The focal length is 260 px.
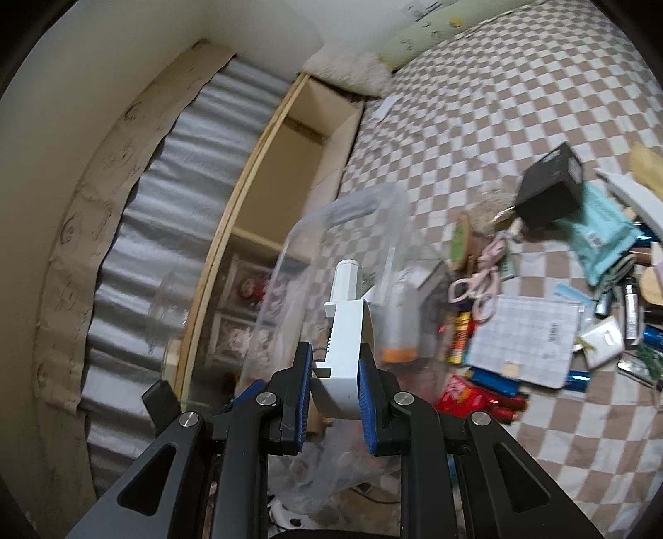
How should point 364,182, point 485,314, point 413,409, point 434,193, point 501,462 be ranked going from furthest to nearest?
point 364,182 > point 434,193 > point 485,314 > point 413,409 > point 501,462

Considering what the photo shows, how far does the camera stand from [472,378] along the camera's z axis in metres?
0.286

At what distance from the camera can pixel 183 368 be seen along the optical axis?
517 millimetres

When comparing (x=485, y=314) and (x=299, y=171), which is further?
(x=299, y=171)

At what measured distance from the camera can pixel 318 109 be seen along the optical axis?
2.925 feet

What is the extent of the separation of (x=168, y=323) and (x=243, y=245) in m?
0.297

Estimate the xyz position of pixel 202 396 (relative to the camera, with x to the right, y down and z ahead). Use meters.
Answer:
(-0.441, 0.372, 0.713)

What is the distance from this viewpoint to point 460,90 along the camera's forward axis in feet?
1.526

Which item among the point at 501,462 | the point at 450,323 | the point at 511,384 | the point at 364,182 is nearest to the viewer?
the point at 501,462

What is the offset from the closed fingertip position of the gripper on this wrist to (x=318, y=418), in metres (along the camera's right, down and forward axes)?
(-0.022, 0.136, 0.172)

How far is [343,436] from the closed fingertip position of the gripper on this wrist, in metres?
0.113

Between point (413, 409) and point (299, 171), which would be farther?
point (299, 171)

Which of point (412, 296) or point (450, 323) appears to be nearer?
point (412, 296)

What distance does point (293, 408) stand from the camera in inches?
2.99

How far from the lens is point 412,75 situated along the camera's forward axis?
65.8 centimetres

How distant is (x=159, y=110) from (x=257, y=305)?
93.5 centimetres

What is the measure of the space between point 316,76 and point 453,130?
623mm

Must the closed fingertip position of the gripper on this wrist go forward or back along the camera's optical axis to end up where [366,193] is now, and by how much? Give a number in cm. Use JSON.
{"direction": "forward", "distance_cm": 16.6}

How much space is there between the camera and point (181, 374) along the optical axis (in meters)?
0.511

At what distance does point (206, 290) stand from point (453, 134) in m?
0.685

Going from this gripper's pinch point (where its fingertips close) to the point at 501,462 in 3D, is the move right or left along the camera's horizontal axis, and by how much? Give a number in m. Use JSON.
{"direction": "right", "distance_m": 0.046}

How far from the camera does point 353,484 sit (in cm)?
22.5

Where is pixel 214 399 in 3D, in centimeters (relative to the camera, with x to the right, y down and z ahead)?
(-40.7, 38.7, 73.7)

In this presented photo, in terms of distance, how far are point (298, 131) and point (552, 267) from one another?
1103mm

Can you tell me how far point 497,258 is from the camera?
11.77 inches

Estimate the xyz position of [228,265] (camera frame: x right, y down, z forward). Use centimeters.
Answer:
(-29.1, -5.3, 66.5)

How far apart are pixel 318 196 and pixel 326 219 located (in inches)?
21.07
